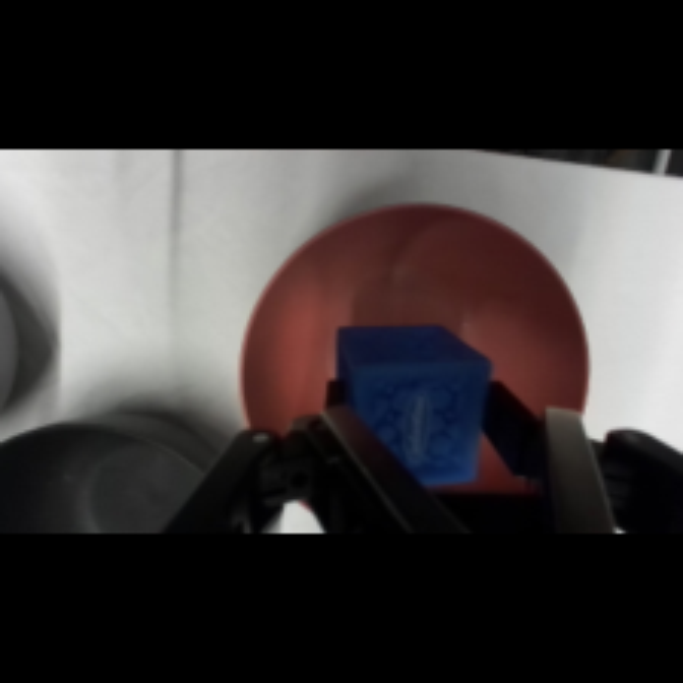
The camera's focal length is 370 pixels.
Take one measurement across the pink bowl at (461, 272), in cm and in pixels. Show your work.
True size ~ 15.5 cm
Opposite edges: (252, 324), (575, 302)
Size in the image = sqrt((575 - 252)**2 + (324 - 302)**2) = 324 px
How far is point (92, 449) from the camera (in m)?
0.243
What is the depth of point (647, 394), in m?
0.245
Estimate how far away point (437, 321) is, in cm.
23.4
